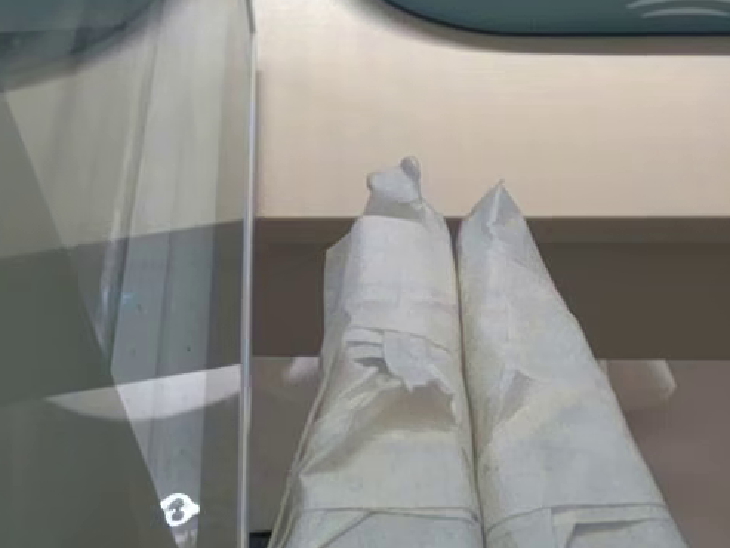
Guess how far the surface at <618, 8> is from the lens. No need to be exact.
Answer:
47 cm
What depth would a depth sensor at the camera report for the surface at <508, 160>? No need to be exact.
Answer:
42 cm
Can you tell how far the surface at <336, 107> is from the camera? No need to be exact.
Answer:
45 cm
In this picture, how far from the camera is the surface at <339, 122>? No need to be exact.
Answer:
44 cm
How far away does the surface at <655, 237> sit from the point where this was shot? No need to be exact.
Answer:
40 cm
